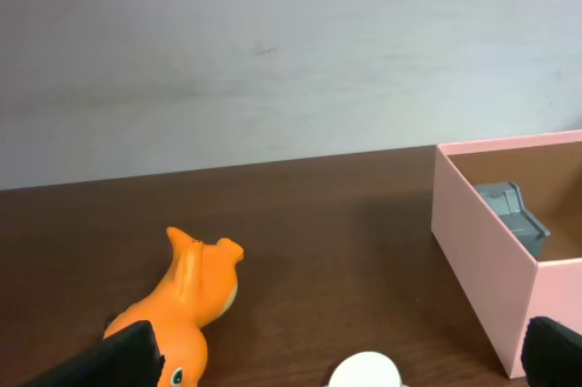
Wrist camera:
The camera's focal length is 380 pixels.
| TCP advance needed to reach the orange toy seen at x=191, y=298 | 14.9 centimeters |
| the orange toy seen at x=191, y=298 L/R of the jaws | left |
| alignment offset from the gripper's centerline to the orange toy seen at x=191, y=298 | 11.2 centimeters left / 11.2 centimeters down |
